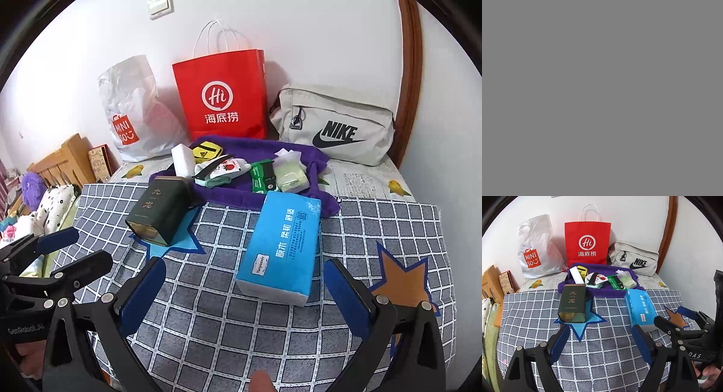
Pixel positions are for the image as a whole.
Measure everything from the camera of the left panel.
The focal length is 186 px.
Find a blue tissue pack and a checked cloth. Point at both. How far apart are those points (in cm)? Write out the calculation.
Blue tissue pack: at (280, 244), depth ≈ 22.1 cm
Checked cloth: at (229, 329), depth ≈ 20.2 cm
Offset in the image plane ≈ 13.0 cm
Depth offset = 22.1 − 20.2 = 1.9 cm
Distance = √(offset in the image plane² + depth offset²) = √(13.0² + 1.9²) = 13.1 cm
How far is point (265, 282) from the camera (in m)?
0.19
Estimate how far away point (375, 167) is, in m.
0.41
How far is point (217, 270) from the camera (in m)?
0.27
